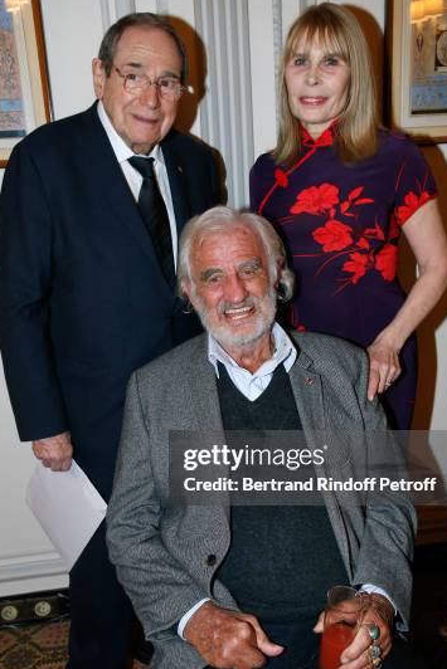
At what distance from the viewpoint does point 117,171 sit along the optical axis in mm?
1703

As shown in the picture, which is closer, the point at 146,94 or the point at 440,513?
the point at 146,94

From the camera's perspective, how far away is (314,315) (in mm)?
1837

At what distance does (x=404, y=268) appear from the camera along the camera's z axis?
95.3 inches

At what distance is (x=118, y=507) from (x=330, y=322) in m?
0.75

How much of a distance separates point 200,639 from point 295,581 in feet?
0.78

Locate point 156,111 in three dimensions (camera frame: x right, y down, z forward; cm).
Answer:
(-17, -57, 168)

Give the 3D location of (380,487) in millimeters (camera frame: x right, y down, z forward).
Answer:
(373, 362, 1562)

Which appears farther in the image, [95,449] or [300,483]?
[95,449]

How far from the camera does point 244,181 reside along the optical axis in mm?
2236

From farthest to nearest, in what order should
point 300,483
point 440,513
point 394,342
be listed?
1. point 440,513
2. point 394,342
3. point 300,483

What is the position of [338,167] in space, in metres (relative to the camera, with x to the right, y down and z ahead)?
(0.30, -0.44, 1.76)

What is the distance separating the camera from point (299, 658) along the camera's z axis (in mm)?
1406

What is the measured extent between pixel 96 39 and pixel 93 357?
1.02 m

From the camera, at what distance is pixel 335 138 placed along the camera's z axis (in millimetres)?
1788

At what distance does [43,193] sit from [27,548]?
1407mm

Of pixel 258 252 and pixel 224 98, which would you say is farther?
pixel 224 98

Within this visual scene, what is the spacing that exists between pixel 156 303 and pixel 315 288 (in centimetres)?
43

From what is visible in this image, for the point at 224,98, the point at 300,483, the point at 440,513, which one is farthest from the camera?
the point at 440,513

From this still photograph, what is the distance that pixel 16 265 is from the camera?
1.65m

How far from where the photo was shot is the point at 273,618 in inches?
56.4

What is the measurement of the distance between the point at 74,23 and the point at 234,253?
1.00 m

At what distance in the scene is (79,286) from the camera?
5.58 ft
